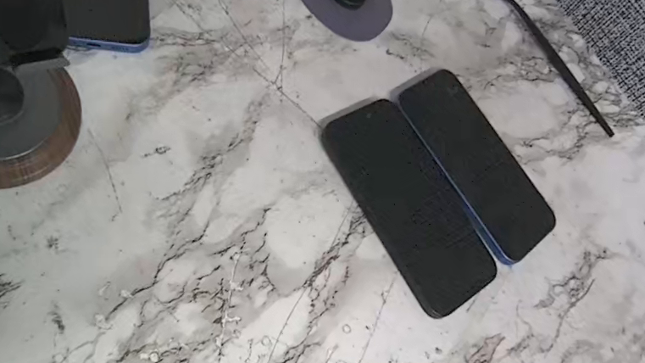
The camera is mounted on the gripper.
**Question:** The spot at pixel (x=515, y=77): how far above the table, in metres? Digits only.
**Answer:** 0.000

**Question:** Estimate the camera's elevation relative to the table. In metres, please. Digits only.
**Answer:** 0.308

